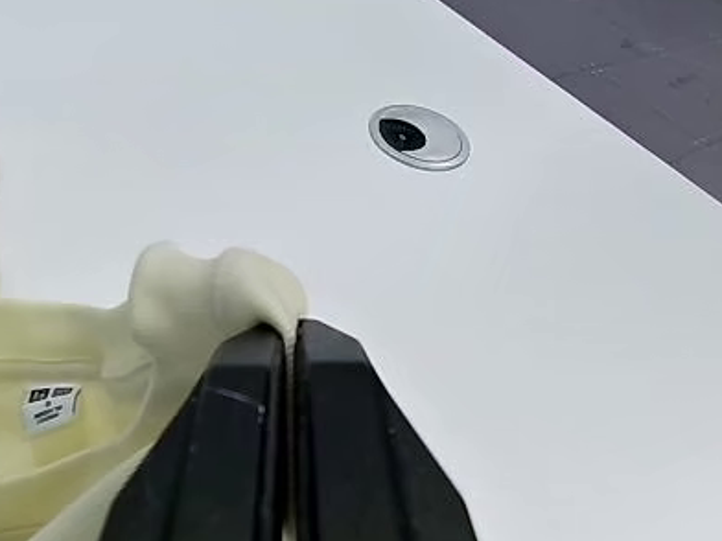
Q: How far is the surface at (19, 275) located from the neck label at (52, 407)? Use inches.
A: 2.5
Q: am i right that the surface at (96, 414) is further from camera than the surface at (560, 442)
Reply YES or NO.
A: NO
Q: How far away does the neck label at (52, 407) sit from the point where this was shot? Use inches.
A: 6.4
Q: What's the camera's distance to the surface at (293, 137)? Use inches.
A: 11.9
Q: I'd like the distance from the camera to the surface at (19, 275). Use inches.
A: 7.8
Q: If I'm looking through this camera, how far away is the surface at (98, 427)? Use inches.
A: 6.4
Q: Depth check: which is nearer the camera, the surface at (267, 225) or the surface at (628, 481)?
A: surface at (628, 481)
